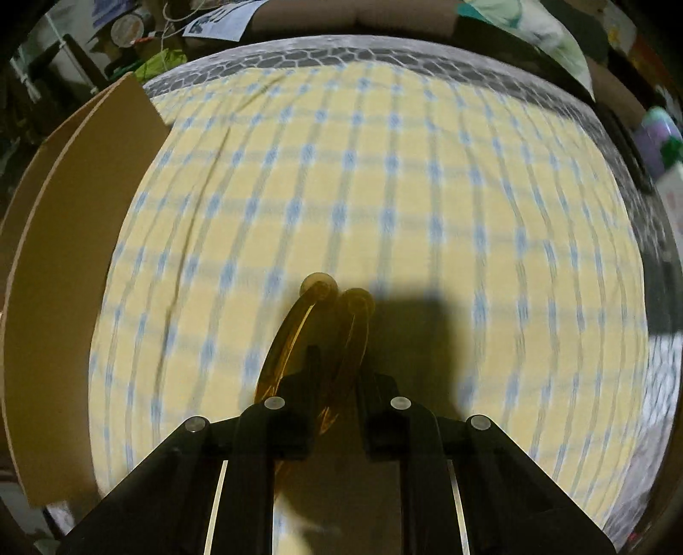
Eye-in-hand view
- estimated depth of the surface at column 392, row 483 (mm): 109
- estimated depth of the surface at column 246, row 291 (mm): 144
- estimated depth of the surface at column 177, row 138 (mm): 192
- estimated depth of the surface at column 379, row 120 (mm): 177
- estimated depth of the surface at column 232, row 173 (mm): 173
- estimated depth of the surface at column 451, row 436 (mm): 64
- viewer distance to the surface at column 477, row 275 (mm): 136
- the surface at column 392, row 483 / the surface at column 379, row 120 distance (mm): 246
